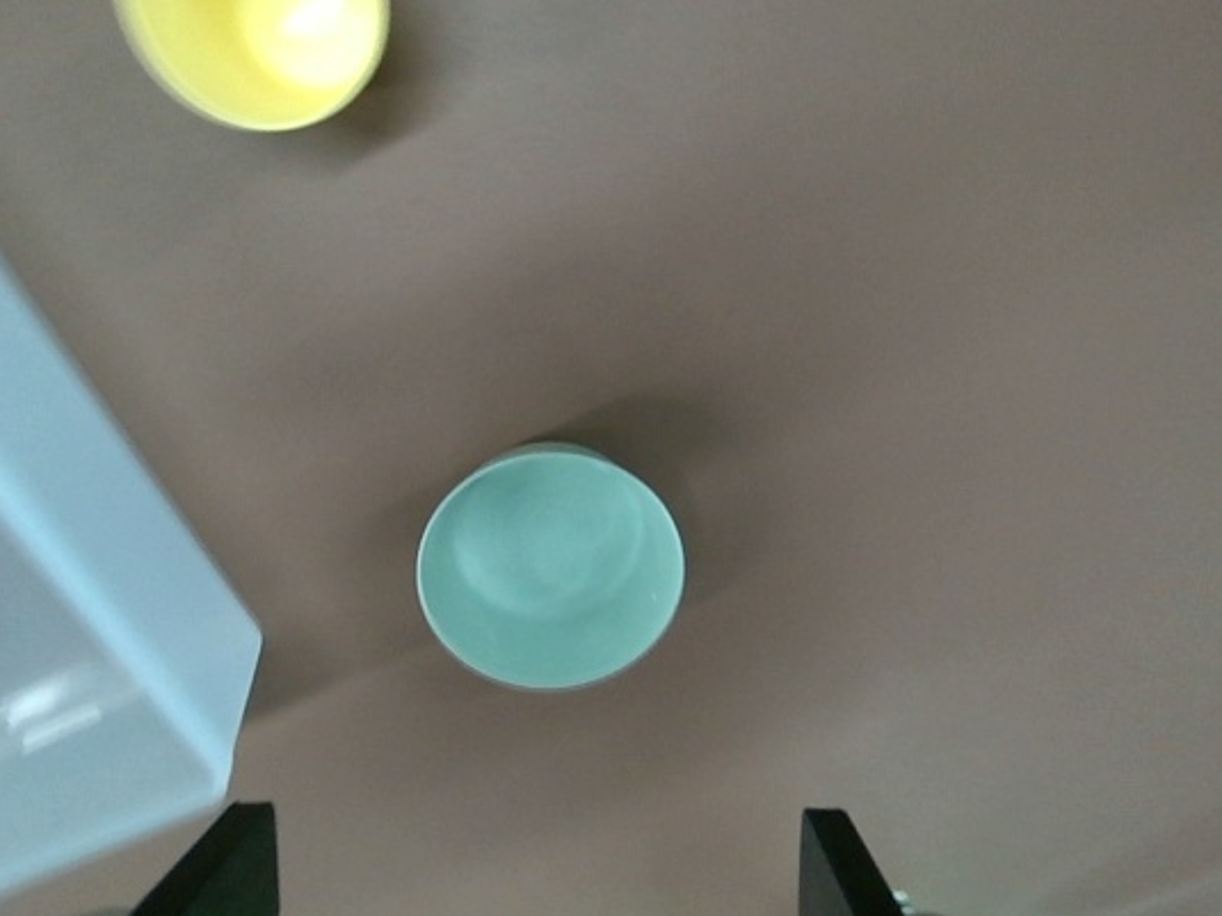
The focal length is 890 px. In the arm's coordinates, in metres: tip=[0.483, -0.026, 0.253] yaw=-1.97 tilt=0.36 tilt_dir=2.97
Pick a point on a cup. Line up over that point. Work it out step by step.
Cup: at (252, 17)
Spot straight below the gripper: (523, 379)
Error right in the image ≈ -0.093 m
Error up in the image ≈ 0.149 m
Image right, in the arm's axes = (cos(yaw), sin(yaw)) = (cos(-1.97), sin(-1.97)) = (-0.389, -0.921)
Image up, in the arm's axes = (-sin(yaw), cos(yaw)) = (0.921, -0.389)
Move = error right · image right + error up · image up = -0.093 · (-0.389, -0.921) + 0.149 · (0.921, -0.389) = (0.173, 0.028) m
Target = tip + move = (0.483, -0.026) + (0.173, 0.028) = (0.656, 0.002) m
Distance to move = √(0.173² + 0.028²) = 0.175 m
Lined up before the move (within 0.02 m)? 0.175 ≥ 0.02, so no
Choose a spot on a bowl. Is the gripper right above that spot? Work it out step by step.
Bowl: at (549, 565)
Spot straight below the gripper: (523, 379)
Error right in the image ≈ 0.007 m
Error up in the image ≈ -0.099 m
Image right, in the arm's axes = (cos(yaw), sin(yaw)) = (cos(-1.97), sin(-1.97)) = (-0.389, -0.921)
Image up, in the arm's axes = (-sin(yaw), cos(yaw)) = (0.921, -0.389)
Move = error right · image right + error up · image up = 0.007 · (-0.389, -0.921) + (-0.099) · (0.921, -0.389) = (-0.094, 0.032) m
Target = tip + move = (0.483, -0.026) + (-0.094, 0.032) = (0.389, 0.006) m
Distance to move = √((-0.094)² + 0.032²) = 0.099 m
Lined up (within 0.02 m)? 0.099 ≥ 0.02, so no
